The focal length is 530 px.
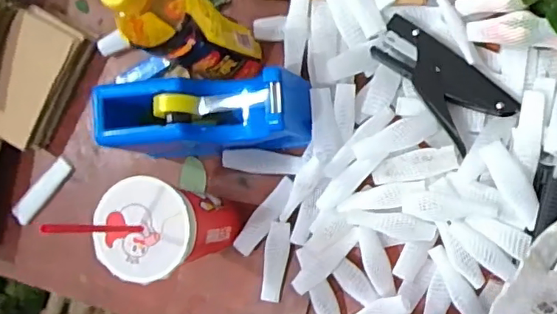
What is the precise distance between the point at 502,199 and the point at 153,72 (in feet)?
1.361

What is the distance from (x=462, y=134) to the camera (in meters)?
0.502

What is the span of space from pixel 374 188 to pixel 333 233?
6.2 cm

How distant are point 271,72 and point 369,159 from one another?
126mm

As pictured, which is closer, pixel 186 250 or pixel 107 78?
pixel 186 250

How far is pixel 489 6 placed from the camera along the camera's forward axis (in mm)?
490

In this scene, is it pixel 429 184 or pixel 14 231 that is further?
pixel 14 231

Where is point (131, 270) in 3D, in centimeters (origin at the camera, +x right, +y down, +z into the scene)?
(-12.3, 9.8, 48.7)

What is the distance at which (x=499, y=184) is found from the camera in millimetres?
469

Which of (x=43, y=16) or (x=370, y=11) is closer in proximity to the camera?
(x=370, y=11)

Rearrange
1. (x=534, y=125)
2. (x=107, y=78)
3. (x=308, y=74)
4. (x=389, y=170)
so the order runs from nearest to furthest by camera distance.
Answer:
(x=534, y=125)
(x=389, y=170)
(x=308, y=74)
(x=107, y=78)

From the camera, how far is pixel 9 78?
0.676 metres

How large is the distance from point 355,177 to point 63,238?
0.352 m

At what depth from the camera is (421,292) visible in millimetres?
513

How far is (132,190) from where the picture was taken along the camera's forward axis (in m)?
0.487

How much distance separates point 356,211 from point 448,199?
0.091 m

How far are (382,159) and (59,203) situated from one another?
1.301ft

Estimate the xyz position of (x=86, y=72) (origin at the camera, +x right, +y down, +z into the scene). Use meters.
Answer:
(-0.217, -0.096, 0.684)

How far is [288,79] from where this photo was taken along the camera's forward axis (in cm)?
55.1

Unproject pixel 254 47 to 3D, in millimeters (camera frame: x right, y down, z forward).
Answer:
(-22, -115, 590)

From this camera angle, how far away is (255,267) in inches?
23.07

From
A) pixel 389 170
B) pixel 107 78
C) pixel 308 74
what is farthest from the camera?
pixel 107 78

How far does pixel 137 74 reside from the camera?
0.662m
